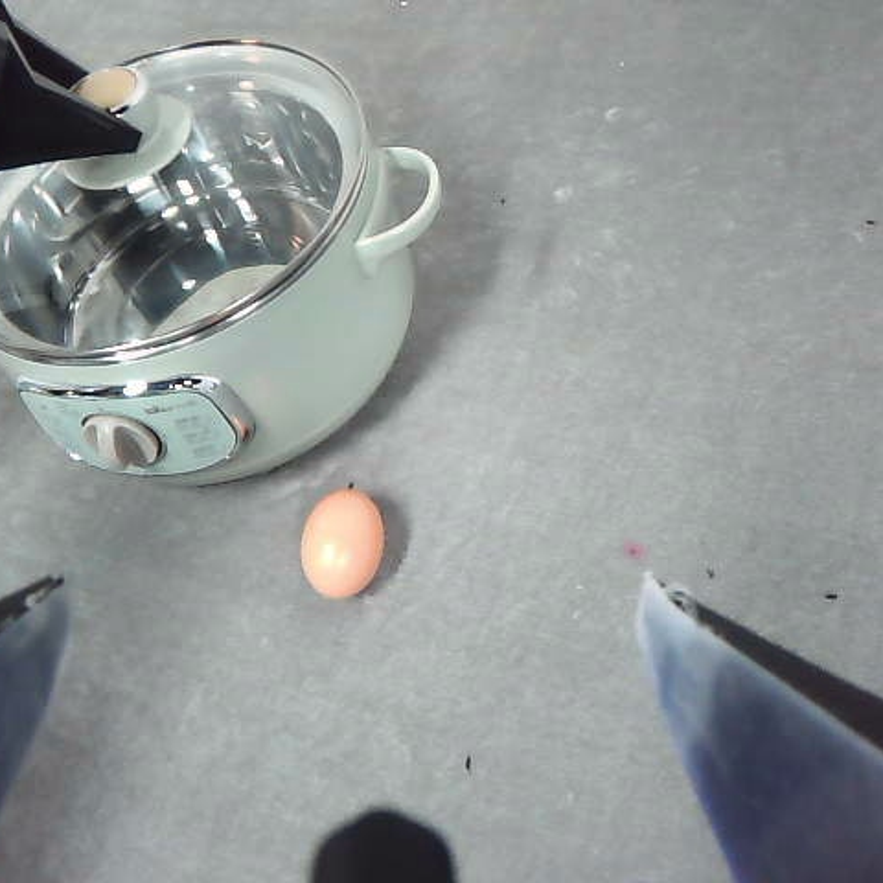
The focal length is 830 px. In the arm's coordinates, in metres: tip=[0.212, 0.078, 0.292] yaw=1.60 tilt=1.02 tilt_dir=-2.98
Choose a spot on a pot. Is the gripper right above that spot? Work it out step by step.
Pot: at (306, 368)
Where the gripper would land: (497, 878)
Gap right in the image ≈ -0.071 m
Gap up in the image ≈ 0.215 m
Image right, in the arm's axes = (cos(yaw), sin(yaw)) = (cos(1.60), sin(1.60)) = (-0.029, 1.000)
Image up, in the arm's axes = (-sin(yaw), cos(yaw)) = (-1.000, -0.029)
Move = gap right × image right + gap up × image up = -0.071 × (-0.029, 1.000) + 0.215 × (-1.000, -0.029) = (-0.213, -0.077) m
Goal = tip + move = (0.212, 0.078) + (-0.213, -0.077) = (-0.001, 0.001) m
Length of the move = √((-0.213)² + (-0.077)²) = 0.226 m
Lined up (within 0.02 m)? 0.226 ≥ 0.02, so no
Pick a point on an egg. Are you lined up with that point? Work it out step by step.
Egg: at (343, 541)
Where the gripper would land: (497, 878)
Gap right in the image ≈ -0.062 m
Gap up in the image ≈ 0.144 m
Image right, in the arm's axes = (cos(yaw), sin(yaw)) = (cos(1.60), sin(1.60)) = (-0.029, 1.000)
Image up, in the arm's axes = (-sin(yaw), cos(yaw)) = (-1.000, -0.029)
Move = gap right × image right + gap up × image up = -0.062 × (-0.029, 1.000) + 0.144 × (-1.000, -0.029) = (-0.142, -0.066) m
Goal = tip + move = (0.212, 0.078) + (-0.142, -0.066) = (0.070, 0.012) m
Length of the move = √((-0.142)² + (-0.066)²) = 0.157 m
Lined up (within 0.02 m)? 0.157 ≥ 0.02, so no
